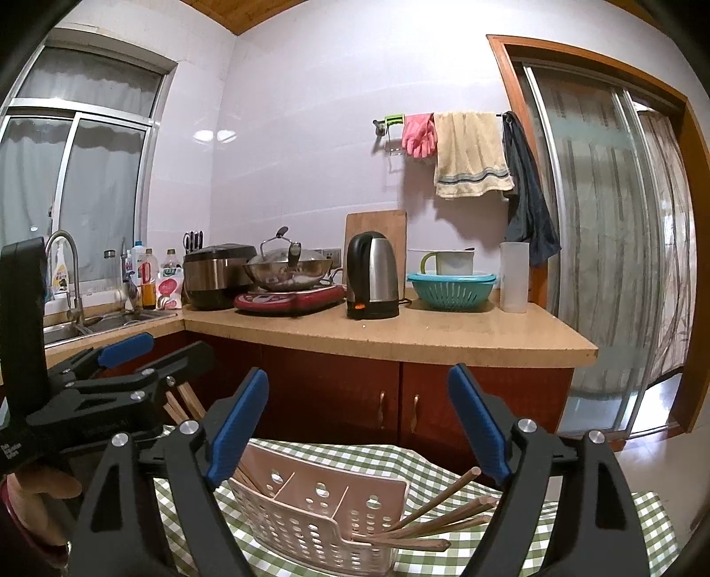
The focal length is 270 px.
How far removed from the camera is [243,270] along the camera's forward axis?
99.4 cm

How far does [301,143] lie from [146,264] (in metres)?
0.941

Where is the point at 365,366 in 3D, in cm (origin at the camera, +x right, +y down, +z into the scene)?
(1.8, 14.4, 56.7)

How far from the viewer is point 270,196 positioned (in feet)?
4.197

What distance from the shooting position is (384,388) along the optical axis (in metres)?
0.559

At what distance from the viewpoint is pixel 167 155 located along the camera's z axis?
110.8 centimetres

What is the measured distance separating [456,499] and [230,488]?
38.7cm

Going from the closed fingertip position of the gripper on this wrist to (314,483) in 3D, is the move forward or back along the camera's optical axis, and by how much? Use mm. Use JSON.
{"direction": "forward", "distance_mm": 118}

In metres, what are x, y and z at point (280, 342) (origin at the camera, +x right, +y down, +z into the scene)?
(-0.183, 0.104, 0.626)

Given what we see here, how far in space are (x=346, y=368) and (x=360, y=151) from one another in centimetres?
94.6

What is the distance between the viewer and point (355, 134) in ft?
3.525

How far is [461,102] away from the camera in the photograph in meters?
0.877

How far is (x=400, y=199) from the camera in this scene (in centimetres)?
104.8

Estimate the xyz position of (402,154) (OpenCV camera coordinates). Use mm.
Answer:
(190, -607, 1016)

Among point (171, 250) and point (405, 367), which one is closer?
point (405, 367)

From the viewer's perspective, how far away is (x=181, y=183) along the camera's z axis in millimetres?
1248

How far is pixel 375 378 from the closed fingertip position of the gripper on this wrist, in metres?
0.455

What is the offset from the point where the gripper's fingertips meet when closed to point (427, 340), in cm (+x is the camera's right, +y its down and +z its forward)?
(13.9, 4.6, 39.7)

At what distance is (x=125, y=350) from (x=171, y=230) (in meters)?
1.425

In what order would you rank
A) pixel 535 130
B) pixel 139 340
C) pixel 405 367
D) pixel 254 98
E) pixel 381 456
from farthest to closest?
pixel 254 98 → pixel 535 130 → pixel 405 367 → pixel 381 456 → pixel 139 340

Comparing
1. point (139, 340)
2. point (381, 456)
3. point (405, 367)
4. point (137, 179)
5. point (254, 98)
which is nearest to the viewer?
point (139, 340)

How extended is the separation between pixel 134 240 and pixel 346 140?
1.254 meters

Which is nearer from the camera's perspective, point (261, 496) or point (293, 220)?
point (261, 496)

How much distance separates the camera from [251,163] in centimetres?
130.8

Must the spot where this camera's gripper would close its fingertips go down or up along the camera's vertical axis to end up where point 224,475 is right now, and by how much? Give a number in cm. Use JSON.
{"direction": "down", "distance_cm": 2.0}

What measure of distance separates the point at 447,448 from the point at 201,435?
599 millimetres

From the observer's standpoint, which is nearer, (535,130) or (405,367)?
(405,367)
